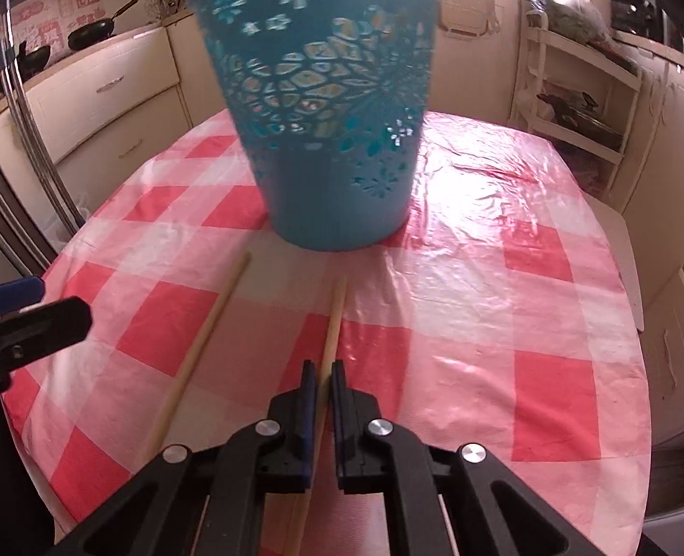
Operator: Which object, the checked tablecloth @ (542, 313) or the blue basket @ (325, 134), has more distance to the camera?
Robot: It's the checked tablecloth.
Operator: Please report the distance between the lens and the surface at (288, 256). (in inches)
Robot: 7.2 inches, roughly.
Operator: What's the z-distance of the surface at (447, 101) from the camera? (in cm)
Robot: Somewhere near 90.6 centimetres.
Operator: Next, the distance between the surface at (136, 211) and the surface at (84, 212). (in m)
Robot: They're about 0.683 metres apart.
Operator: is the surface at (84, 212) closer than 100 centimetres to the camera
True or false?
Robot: true
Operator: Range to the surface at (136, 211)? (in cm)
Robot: The camera is 23.8 centimetres from the surface at (136, 211).
